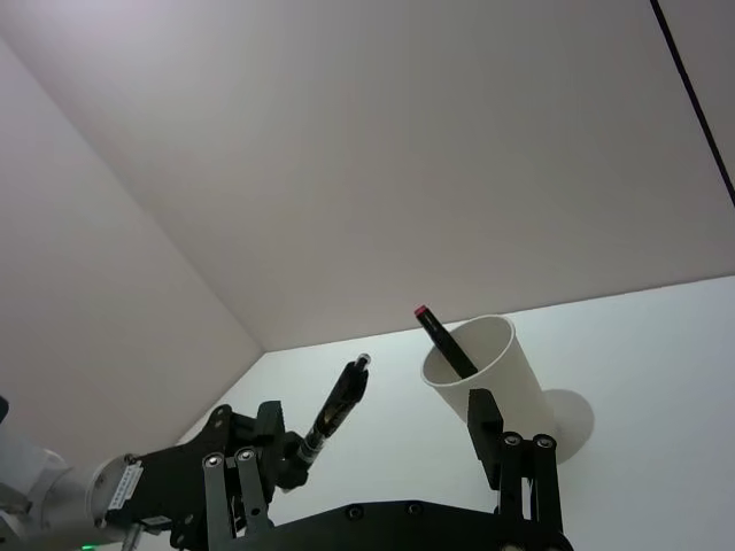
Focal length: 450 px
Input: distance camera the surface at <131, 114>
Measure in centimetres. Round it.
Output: The camera is 84 cm from the surface at <131, 114>.
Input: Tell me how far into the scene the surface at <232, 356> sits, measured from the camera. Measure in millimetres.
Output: Its depth is about 1022 mm.
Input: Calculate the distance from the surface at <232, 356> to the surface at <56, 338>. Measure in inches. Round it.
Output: About 13 in apart.
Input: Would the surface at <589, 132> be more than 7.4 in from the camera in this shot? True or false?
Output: true
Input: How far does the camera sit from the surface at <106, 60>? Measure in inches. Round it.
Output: Its depth is about 31 in.
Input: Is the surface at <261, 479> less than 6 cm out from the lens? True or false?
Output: false
